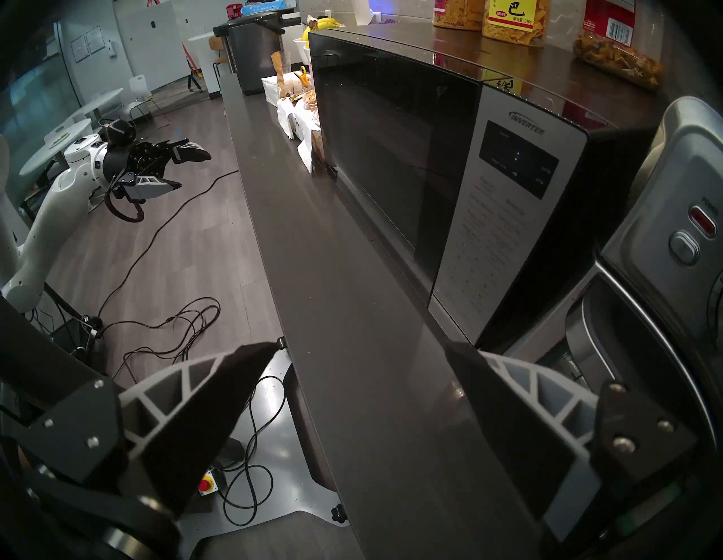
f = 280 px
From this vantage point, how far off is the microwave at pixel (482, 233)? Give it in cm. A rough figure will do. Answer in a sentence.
Looking through the camera, the microwave at pixel (482, 233) is about 23 cm away.

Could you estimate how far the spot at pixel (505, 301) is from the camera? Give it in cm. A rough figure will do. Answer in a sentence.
From the lens, the spot at pixel (505, 301) is about 24 cm away.

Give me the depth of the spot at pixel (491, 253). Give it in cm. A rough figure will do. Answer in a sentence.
In camera coordinates, the spot at pixel (491, 253) has a depth of 23 cm.

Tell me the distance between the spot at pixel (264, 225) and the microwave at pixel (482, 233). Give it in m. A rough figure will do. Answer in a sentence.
The actual distance between the spot at pixel (264, 225) and the microwave at pixel (482, 233) is close to 0.44 m.

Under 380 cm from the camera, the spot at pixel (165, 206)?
Yes

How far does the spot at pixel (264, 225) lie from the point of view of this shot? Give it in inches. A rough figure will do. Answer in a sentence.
Measured from the camera, the spot at pixel (264, 225) is 22 in away.

